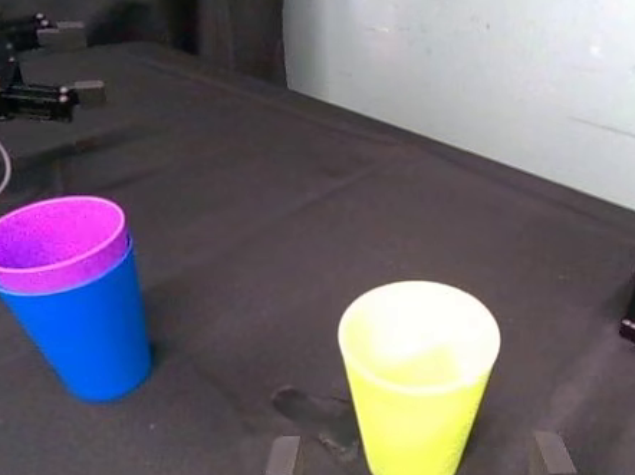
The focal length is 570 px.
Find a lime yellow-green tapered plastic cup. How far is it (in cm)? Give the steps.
Position in the image: (418, 339)
Edge pixels: (354, 401), (490, 370)
Apparent span = sqrt((490 - 354)^2 + (401 - 370)^2) = 139 px
Real span: about 5.6 cm
Distance from the camera = focal length * real span / apparent span = 570 * 5.6 / 139 = 23.0 cm
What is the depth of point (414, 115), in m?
0.926
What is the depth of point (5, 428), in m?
0.287
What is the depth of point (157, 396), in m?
0.303
